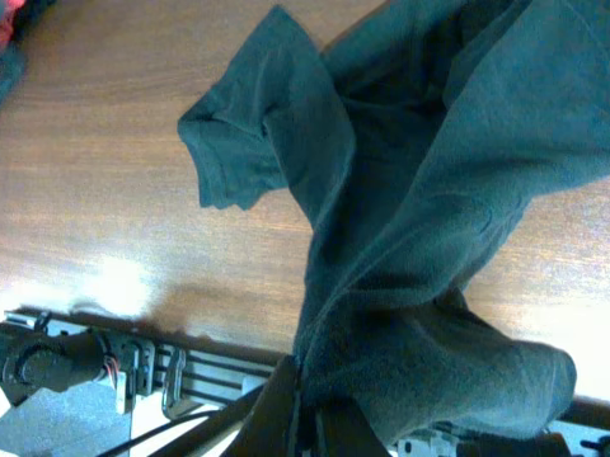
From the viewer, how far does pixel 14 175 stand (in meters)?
0.660

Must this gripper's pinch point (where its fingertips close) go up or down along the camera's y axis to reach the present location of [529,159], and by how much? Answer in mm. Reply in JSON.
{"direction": "up", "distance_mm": 87}

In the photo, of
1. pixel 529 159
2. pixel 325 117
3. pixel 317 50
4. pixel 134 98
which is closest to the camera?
pixel 529 159

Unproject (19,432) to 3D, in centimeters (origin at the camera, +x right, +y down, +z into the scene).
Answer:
(-42.6, 30.4, 61.0)

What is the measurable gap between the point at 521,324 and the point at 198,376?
355mm

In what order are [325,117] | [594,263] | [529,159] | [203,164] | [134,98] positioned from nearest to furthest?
[529,159] → [594,263] → [325,117] → [203,164] → [134,98]

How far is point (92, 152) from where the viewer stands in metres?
0.601

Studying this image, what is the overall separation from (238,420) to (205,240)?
0.228 metres

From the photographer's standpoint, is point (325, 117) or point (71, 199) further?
point (71, 199)

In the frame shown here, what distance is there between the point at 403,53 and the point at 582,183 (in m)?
0.215

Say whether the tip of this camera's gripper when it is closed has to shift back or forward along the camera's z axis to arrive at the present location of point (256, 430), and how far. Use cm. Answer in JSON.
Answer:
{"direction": "back", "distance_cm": 3.5}

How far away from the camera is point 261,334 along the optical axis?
482 mm

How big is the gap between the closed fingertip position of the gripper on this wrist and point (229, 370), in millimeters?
408

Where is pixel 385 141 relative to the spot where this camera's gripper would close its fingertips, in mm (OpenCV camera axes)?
(83, -124, 329)

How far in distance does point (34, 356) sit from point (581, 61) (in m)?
0.573

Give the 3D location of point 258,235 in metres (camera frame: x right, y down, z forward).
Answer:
(-0.055, 0.008, 0.492)

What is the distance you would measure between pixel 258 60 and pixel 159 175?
200mm

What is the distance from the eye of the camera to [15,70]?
0.864 ft

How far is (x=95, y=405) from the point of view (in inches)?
21.95

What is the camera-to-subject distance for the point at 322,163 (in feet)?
1.451

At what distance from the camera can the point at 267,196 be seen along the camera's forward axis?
1.610ft

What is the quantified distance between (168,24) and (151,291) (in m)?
0.367

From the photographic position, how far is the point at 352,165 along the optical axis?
42.3 cm

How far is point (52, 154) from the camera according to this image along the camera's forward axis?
0.631 meters

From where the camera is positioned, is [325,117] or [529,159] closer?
[529,159]

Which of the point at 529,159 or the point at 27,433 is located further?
the point at 27,433

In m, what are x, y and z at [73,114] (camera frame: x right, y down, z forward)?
(-0.352, -0.173, 0.622)
